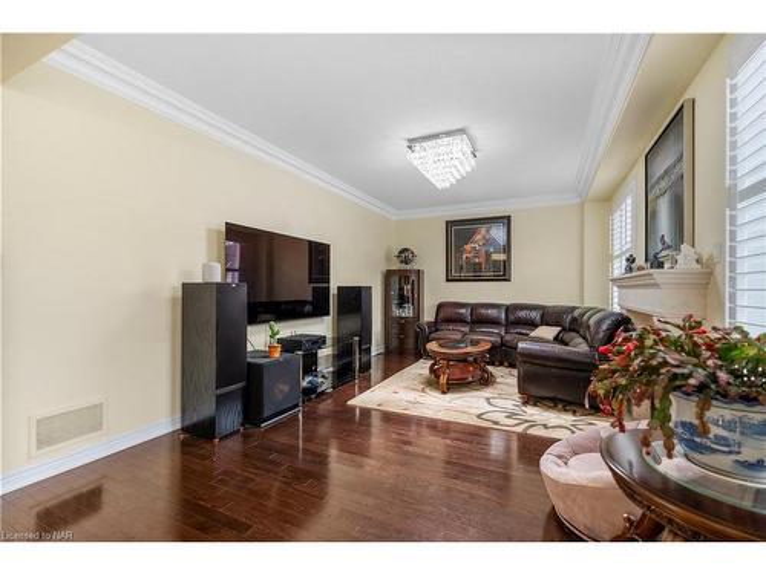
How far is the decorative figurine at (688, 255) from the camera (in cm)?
210.7
